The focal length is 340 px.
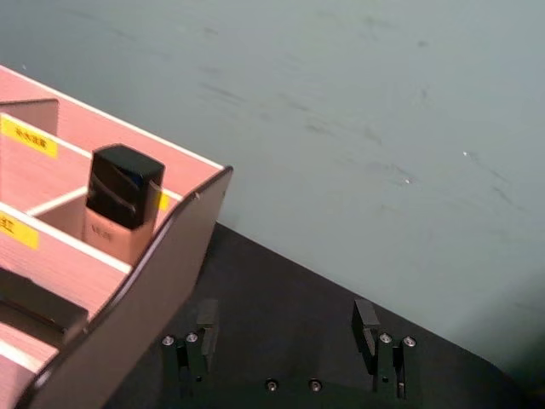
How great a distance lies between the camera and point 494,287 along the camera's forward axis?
15.36 inches

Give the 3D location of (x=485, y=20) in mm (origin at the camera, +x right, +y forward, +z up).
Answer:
(199, 307, 171)

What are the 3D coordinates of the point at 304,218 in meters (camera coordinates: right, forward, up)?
(0.044, 0.434, -0.018)

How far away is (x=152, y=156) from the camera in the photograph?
0.924ft

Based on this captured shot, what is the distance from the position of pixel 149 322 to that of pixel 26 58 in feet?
1.540

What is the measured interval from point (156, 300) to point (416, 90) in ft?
1.036

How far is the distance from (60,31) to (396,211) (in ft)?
1.642

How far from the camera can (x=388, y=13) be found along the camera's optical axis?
329 millimetres

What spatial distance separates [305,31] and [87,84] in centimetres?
31.3

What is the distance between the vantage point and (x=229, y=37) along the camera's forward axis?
1.262 feet

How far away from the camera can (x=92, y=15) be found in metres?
0.427

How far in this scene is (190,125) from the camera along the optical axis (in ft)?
1.438

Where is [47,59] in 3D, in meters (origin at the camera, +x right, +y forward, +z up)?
(-0.317, 0.472, 0.207)

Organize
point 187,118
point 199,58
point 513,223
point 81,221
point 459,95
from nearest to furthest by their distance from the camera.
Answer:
point 81,221 < point 459,95 < point 513,223 < point 199,58 < point 187,118

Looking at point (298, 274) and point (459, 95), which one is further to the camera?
point (298, 274)

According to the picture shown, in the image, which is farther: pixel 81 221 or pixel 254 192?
pixel 254 192

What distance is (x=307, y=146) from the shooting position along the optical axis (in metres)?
0.400

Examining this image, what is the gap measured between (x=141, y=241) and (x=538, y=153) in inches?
14.85

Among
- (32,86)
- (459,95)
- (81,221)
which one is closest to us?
(81,221)

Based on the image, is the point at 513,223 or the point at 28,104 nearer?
the point at 28,104

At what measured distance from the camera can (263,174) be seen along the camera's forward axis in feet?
1.411

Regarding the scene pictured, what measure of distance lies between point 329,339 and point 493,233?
218mm

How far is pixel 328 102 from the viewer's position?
0.376 metres
